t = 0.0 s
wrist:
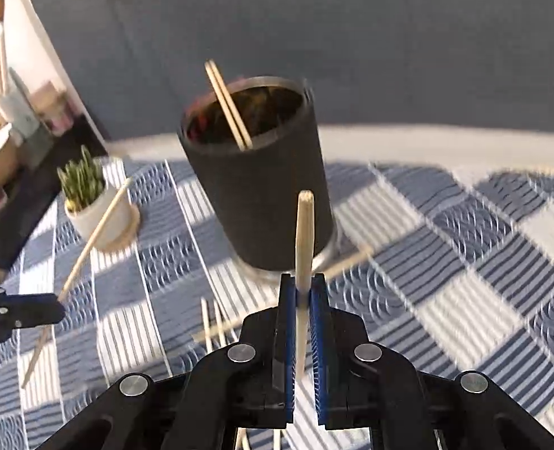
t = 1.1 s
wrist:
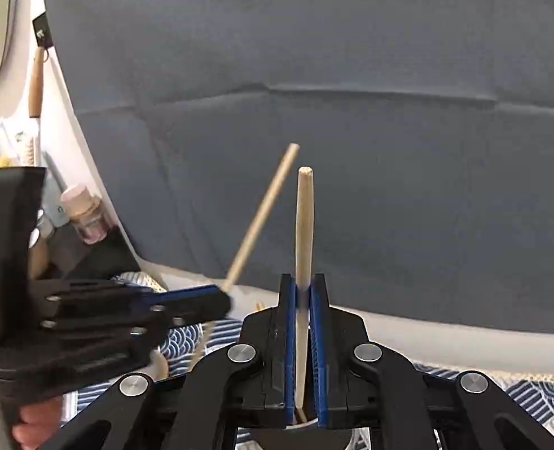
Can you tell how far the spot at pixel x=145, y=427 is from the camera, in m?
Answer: 0.059m
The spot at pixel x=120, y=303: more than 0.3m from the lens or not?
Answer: No
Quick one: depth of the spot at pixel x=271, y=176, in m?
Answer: 0.385m
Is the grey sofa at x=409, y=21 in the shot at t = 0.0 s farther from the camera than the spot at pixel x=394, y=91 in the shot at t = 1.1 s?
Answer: Yes
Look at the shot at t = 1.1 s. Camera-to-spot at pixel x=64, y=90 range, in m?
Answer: 0.468m
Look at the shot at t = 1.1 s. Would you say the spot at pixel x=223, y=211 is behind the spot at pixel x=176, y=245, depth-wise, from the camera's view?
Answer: No
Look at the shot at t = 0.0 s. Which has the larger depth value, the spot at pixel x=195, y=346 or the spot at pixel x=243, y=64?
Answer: The spot at pixel x=243, y=64
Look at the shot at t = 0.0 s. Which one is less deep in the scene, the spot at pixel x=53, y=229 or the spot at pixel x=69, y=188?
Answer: The spot at pixel x=69, y=188
